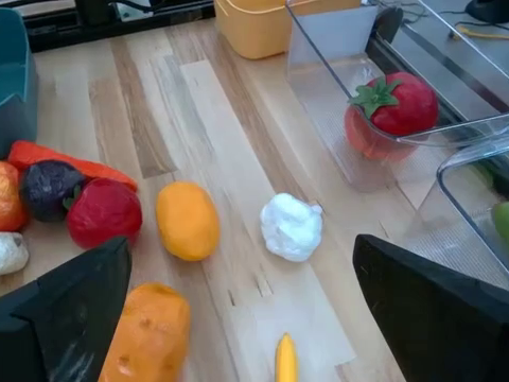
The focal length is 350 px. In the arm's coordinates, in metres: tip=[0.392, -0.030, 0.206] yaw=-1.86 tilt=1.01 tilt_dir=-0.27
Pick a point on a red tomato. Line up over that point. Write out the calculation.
Red tomato: pixel (392, 106)
Where the gripper would land: (234, 374)
Error right in the picture ≈ 0.137 m
Error up in the picture ≈ 0.178 m
Picture right, in the arm's axes = (cos(yaw), sin(yaw)) = (cos(-1.86), sin(-1.86)) = (-0.285, -0.958)
Picture up, in the arm's axes = (-sin(yaw), cos(yaw)) = (0.958, -0.285)
Move = error right · picture right + error up · picture up = 0.137 · (-0.285, -0.958) + 0.178 · (0.958, -0.285) = (0.131, -0.182) m
New position = tip + move = (0.392, -0.030) + (0.131, -0.182) = (0.523, -0.212) m
Length of the move = √(0.131² + (-0.182)²) = 0.224 m
Lined up before the move (within 0.02 m)? 0.224 ≥ 0.02, so no
